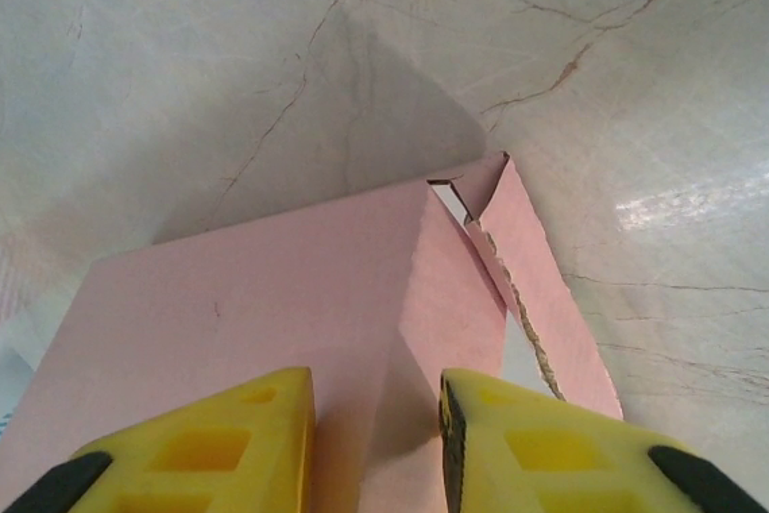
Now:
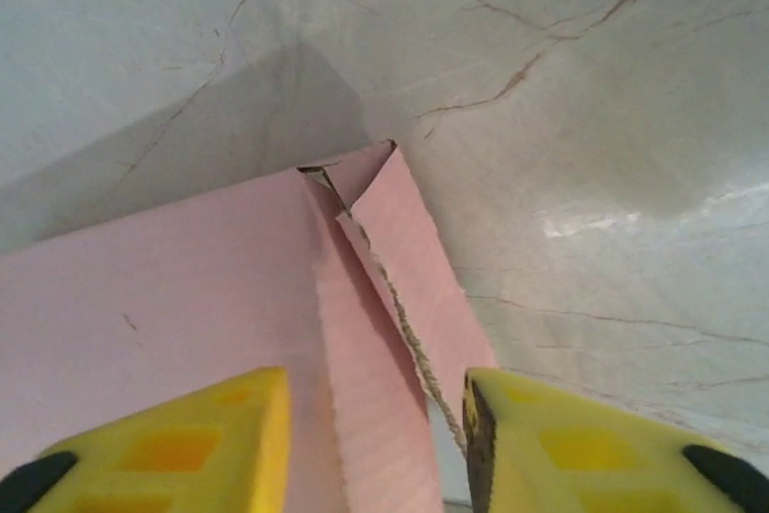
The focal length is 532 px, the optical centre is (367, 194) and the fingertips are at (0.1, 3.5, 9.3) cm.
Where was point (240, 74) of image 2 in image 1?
[321, 91]
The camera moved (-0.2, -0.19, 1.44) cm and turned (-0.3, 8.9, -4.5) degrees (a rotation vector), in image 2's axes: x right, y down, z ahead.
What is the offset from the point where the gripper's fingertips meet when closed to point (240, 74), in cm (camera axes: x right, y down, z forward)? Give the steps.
Match in image 1: (321, 91)
Lens distortion: small
Corrected for the turn = (321, 91) rotated by (0.3, -8.9, 4.5) degrees = (245, 79)
Parallax in x = 245 - 240 = 5 px, too small to triangulate
Estimated depth: about 13.2 cm
Right of the camera = (x - centre x) * depth / focal length = (240 - 367) * 13.2 / 532 = -3.2 cm
Down from the camera = (y - centre y) * depth / focal length = (74 - 194) * 13.2 / 532 = -3.0 cm
Offset = (right, down, depth) - fingertips = (-3.2, -3.0, 13.2) - (0.1, 3.5, 9.3) = (-3.3, -6.5, 3.9) cm
Would the fingertips close on that exact spot? no
